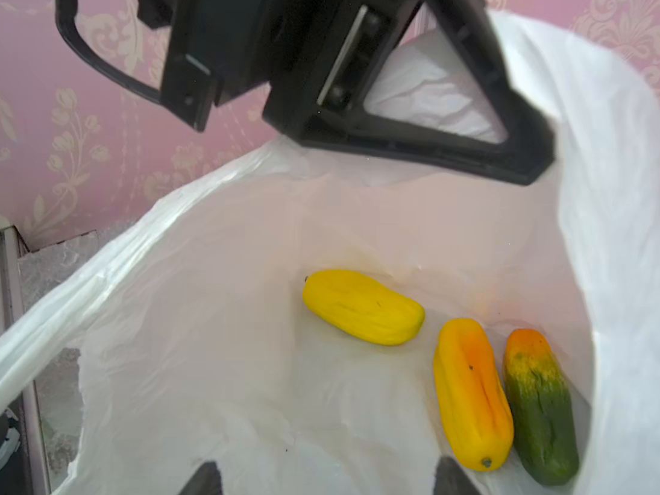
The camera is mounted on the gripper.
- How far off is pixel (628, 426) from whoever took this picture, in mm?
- I'd estimate 101 mm.
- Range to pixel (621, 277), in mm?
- Roughly 106 mm.
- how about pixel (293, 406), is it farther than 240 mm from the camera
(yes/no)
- Yes.
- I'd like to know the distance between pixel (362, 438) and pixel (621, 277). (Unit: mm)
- Best guess: 273 mm.
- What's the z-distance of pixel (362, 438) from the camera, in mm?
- Depth: 335 mm.
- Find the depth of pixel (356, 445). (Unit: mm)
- Depth: 330 mm.
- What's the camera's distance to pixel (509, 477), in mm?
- That's 315 mm.
